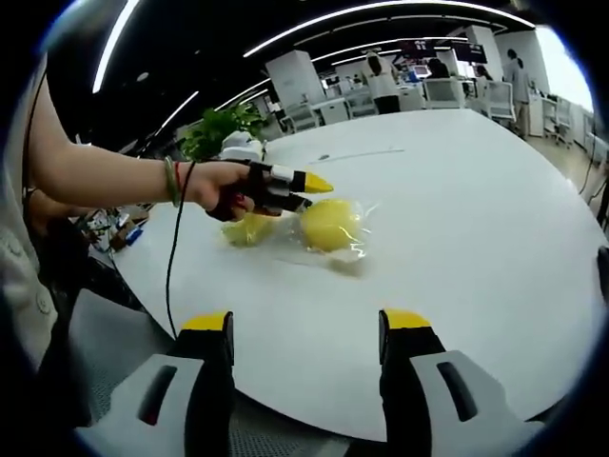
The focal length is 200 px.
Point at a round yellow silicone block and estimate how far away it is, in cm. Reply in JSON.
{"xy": [330, 226], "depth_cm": 26.5}
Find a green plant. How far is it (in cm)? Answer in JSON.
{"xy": [206, 135], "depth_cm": 69.2}
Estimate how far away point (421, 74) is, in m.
2.070
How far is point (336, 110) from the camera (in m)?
2.778
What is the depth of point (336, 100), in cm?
278.6
